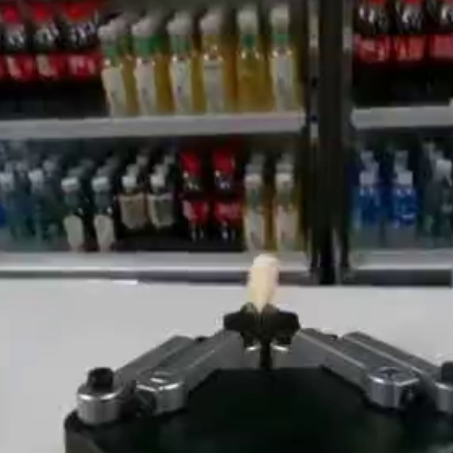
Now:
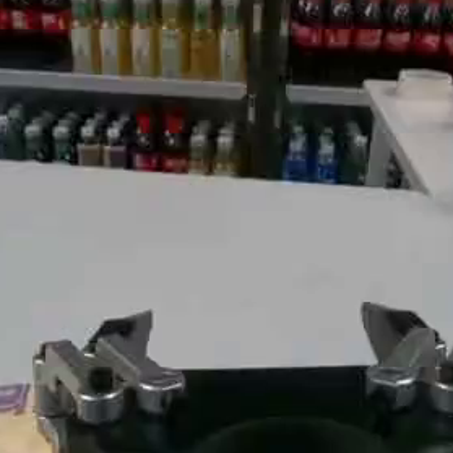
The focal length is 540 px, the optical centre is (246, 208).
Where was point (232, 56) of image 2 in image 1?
[286, 81]
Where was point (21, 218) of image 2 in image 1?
[16, 395]
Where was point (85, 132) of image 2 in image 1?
[126, 181]
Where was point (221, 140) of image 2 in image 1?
[280, 178]
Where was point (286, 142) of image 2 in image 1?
[355, 174]
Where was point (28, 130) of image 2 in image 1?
[65, 184]
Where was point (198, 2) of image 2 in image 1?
[243, 24]
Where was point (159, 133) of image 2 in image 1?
[209, 175]
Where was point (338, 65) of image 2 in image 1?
[412, 81]
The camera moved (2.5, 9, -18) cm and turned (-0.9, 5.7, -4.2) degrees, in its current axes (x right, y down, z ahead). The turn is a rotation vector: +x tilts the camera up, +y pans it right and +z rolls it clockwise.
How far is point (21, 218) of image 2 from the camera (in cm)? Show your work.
Match in image 1: (16, 395)
Lens distortion: small
With the camera's turn undone = (16, 395) rotated by (0.9, -5.7, 4.2) degrees = (-63, 375)
Parallax in y = 375 − 218 = 157 px
Pixels from centre = 375 − 208 = 167 px
Depth = (focal length × move down − pixels from centre × move ahead) ÷ parallax = (540 × 9 − 167 × (-18)) ÷ 157 = (4860 − (-3006)) ÷ 157 = 7866 ÷ 157 = 50.1 cm
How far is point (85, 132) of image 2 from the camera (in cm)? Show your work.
Match in image 1: (126, 181)
Lens distortion: small
With the camera's turn undone = (126, 181) rotated by (0.9, -5.7, 4.2) degrees = (71, 161)
Parallax in y = 161 − 132 = 29 px
Pixels from centre = 161 − 208 = -47 px
Depth = (focal length × move down − pixels from centre × move ahead) ÷ parallax = (540 × 9 − (-47) × (-18)) ÷ 29 = (4860 − 846) ÷ 29 = 4014 ÷ 29 = 138.4 cm
